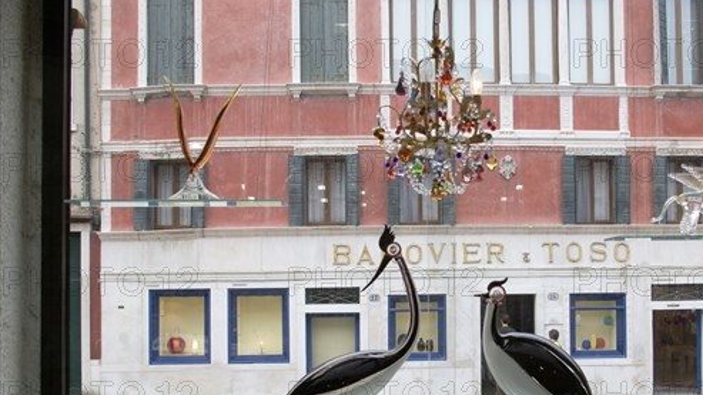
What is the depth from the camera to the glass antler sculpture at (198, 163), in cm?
238.5
